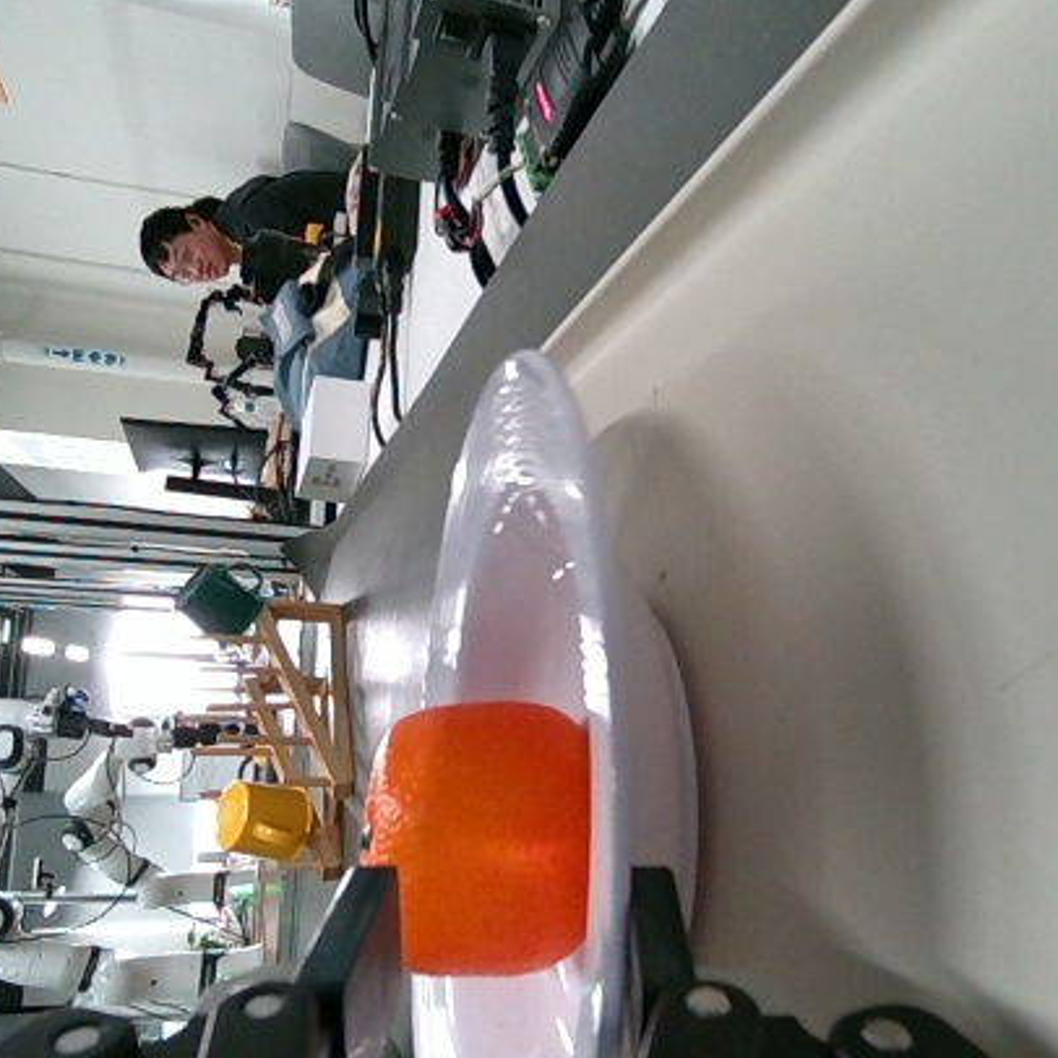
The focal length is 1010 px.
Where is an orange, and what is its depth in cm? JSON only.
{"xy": [480, 837], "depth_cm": 22.0}
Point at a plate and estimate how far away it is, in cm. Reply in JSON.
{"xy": [540, 556], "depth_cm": 28.5}
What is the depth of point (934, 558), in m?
0.143
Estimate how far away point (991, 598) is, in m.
0.131
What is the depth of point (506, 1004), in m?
0.269
